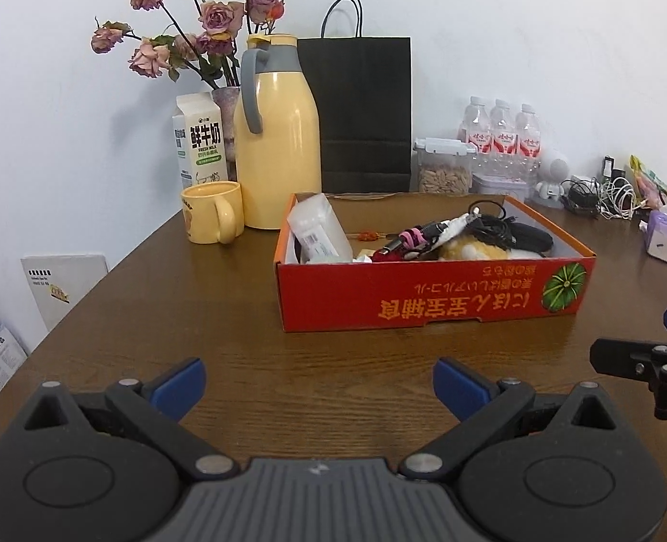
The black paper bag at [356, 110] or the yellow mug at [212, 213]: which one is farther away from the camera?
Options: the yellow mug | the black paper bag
the black paper bag
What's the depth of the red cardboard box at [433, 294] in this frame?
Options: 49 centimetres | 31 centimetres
31 centimetres
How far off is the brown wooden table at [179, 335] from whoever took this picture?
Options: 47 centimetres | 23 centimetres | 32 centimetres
32 centimetres
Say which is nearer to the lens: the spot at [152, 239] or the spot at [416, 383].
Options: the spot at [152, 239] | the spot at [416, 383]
the spot at [416, 383]
